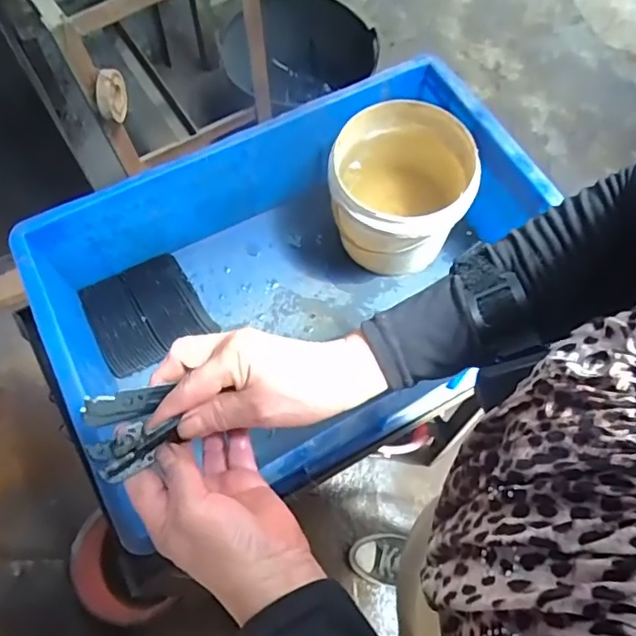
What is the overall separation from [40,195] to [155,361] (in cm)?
84.3

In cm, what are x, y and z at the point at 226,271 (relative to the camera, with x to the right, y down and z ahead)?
(-11.5, -5.8, 70.8)

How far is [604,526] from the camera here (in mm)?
203

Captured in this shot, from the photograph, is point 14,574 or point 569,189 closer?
point 14,574

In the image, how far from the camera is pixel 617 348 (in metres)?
0.242

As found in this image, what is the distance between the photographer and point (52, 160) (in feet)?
4.012

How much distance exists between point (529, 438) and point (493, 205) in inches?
18.85

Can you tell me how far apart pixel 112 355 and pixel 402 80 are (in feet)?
1.542

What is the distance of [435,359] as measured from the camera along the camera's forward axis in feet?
1.175

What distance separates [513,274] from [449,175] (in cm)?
35.4

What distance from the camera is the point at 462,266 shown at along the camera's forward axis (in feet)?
1.214

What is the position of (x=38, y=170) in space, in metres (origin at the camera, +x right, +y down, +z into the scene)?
(-0.610, -0.323, 1.224)

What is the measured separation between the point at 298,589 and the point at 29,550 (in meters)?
1.103

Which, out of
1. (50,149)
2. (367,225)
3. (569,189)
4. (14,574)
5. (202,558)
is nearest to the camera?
(202,558)

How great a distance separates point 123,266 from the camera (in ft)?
2.246

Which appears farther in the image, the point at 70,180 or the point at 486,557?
the point at 70,180

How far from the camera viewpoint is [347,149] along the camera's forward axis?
0.668 meters

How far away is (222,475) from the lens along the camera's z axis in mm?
384

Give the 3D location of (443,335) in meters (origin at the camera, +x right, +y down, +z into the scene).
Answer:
(0.079, 0.011, 0.353)

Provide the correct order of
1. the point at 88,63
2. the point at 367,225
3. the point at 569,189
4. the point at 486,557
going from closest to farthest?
the point at 486,557, the point at 367,225, the point at 88,63, the point at 569,189

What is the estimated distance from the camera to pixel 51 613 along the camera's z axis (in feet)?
2.744

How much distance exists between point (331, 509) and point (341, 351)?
922 millimetres

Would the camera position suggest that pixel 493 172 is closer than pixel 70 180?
Yes
